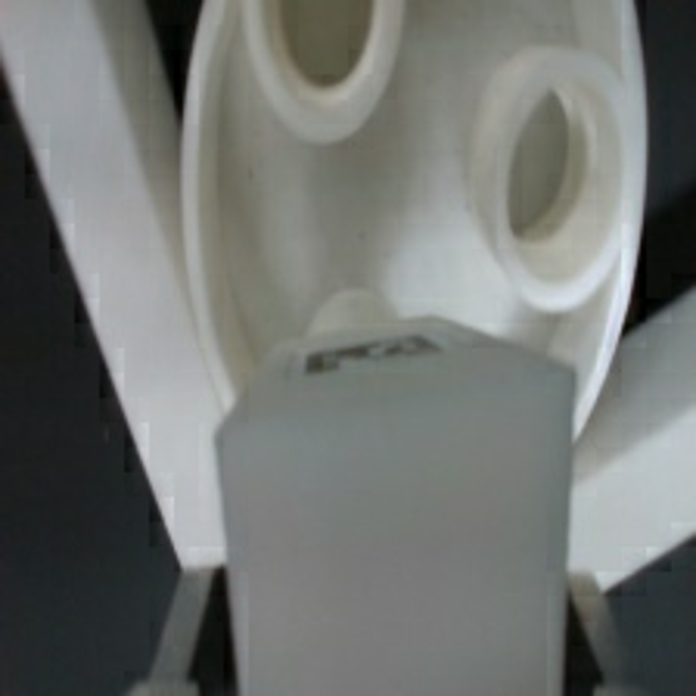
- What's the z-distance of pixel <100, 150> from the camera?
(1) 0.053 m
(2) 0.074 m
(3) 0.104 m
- (3) 0.104 m
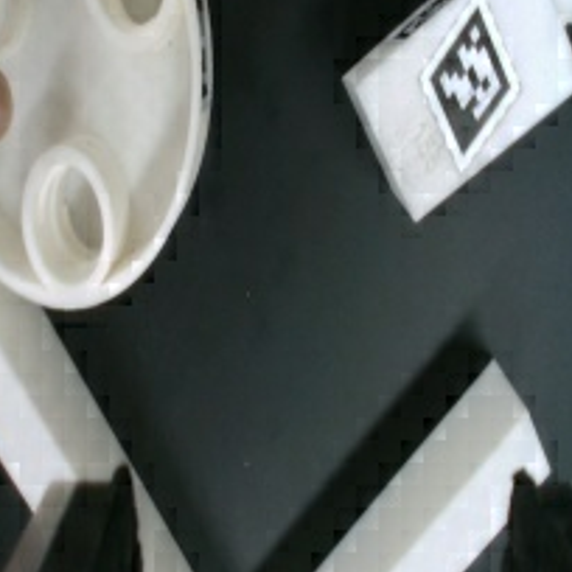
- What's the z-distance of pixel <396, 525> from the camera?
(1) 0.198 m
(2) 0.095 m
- (1) 0.198 m
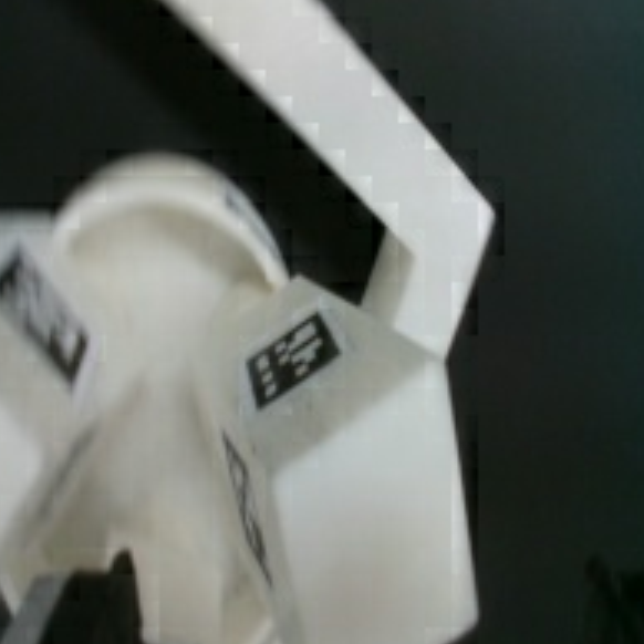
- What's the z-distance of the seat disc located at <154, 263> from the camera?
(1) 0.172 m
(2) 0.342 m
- (1) 0.172 m
